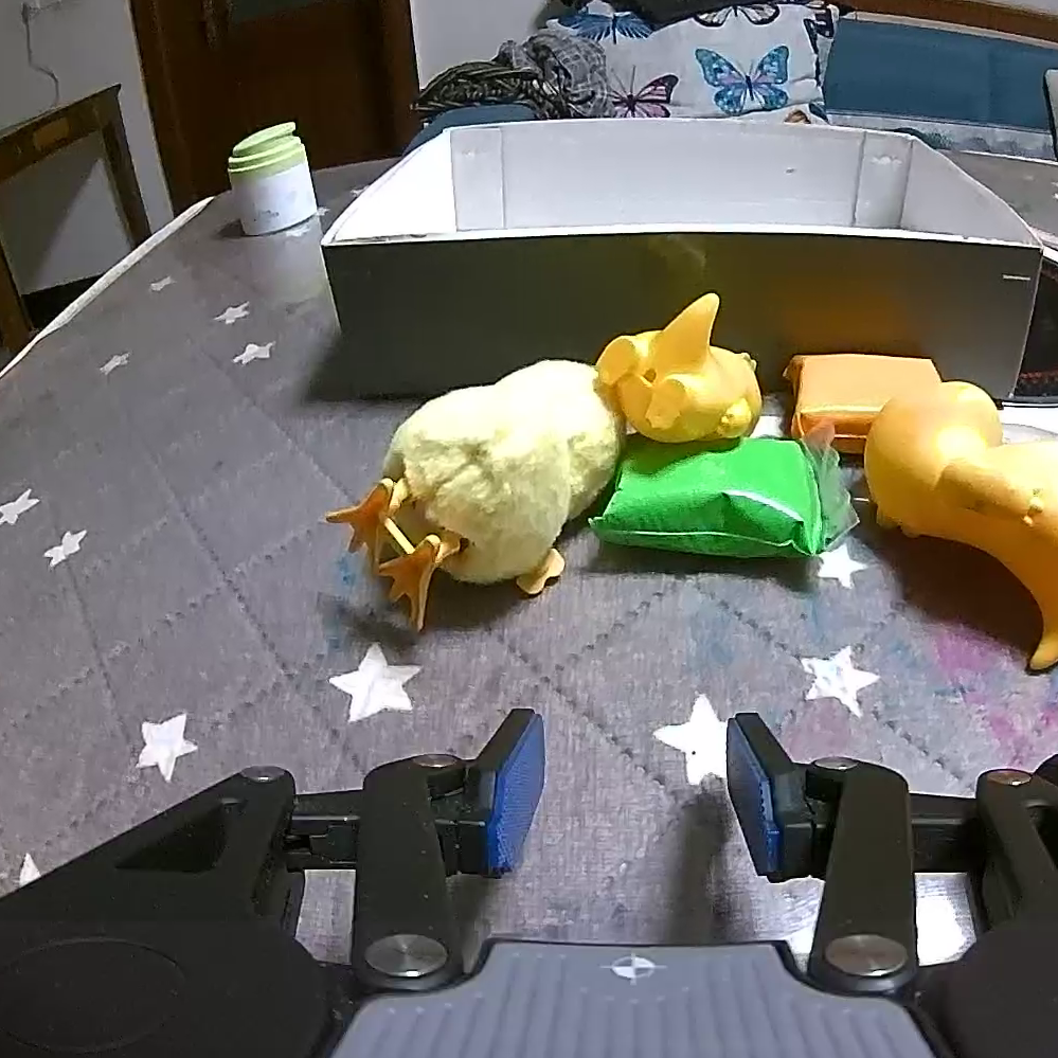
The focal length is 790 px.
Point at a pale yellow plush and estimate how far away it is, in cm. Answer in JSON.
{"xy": [486, 470], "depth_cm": 19.1}
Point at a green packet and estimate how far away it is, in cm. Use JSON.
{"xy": [746, 499], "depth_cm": 22.2}
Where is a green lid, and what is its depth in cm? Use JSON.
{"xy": [269, 150], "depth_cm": 48.6}
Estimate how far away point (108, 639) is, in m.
0.220
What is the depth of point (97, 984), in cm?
4.7
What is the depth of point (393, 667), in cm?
21.2
